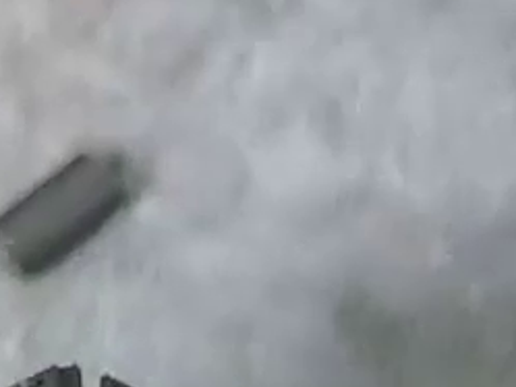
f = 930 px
[request] Would you mind estimating how wide the lone sleeve is? Reply in plain English.
[reply] 0.017 m, roughly.
[request] camera to the lone sleeve distance pls
Reply in plain English.
[reply] Its depth is about 0.230 m.
